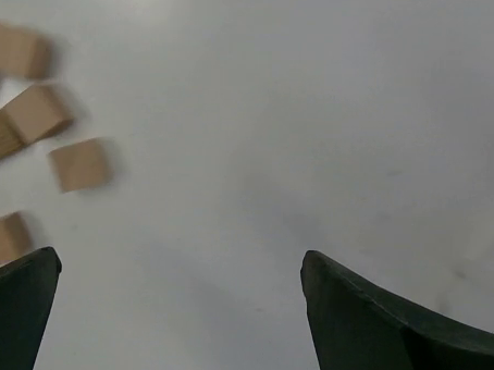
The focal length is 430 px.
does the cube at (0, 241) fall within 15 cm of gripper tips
no
